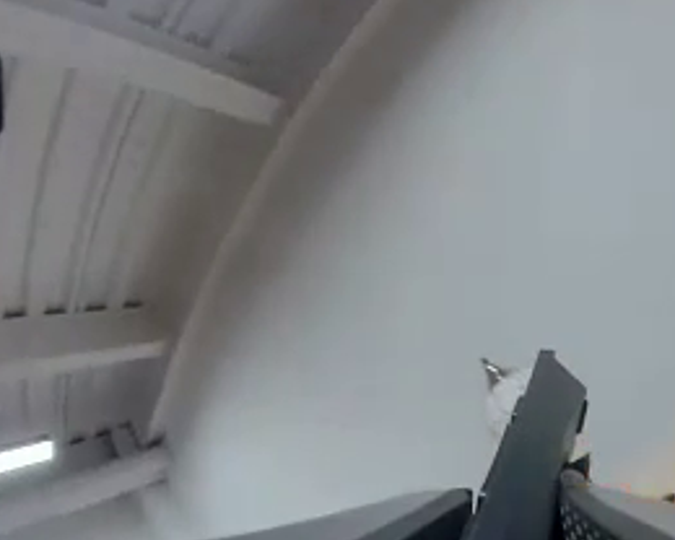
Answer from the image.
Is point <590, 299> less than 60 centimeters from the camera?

no

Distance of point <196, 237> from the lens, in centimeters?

around 235.8 centimeters

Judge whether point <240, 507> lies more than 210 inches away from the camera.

no

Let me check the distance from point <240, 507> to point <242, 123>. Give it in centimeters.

around 230.3 centimeters

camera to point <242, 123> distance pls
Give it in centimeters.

around 206.4 centimeters

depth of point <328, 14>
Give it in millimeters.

around 1698 millimeters

